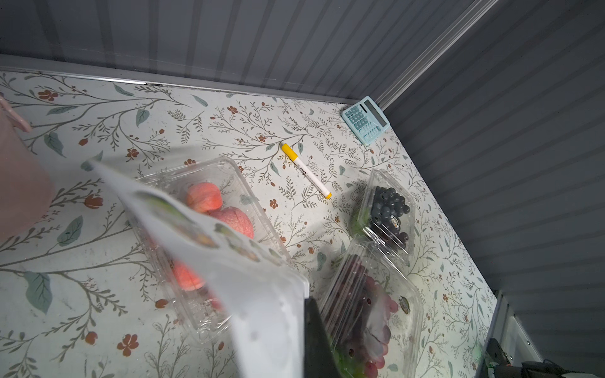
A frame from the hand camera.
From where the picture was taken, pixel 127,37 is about 32 centimeters away.
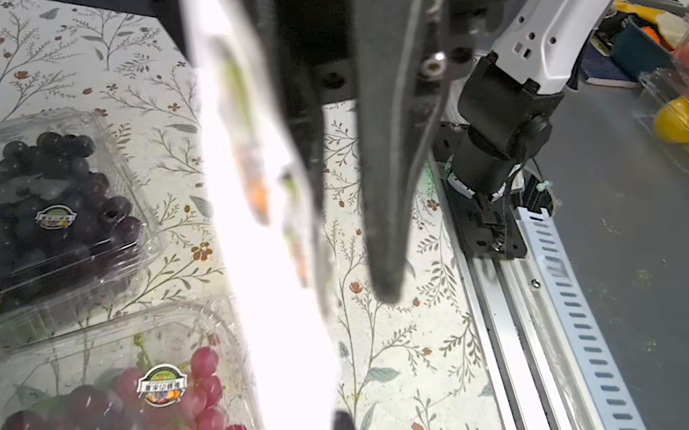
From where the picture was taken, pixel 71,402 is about 28 centimeters away.
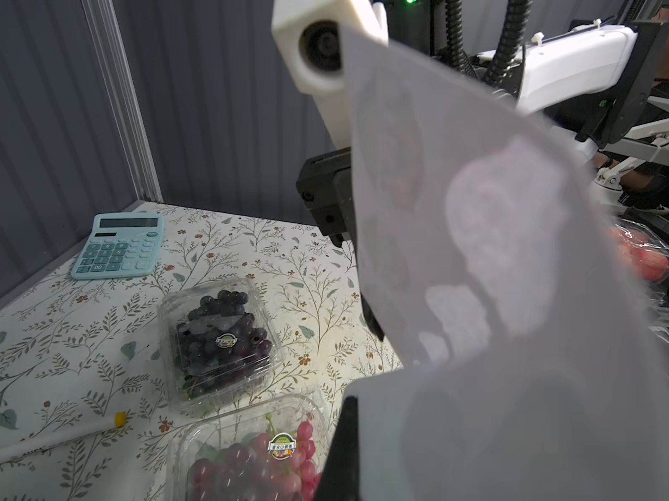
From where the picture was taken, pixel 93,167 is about 64 centimeters away.
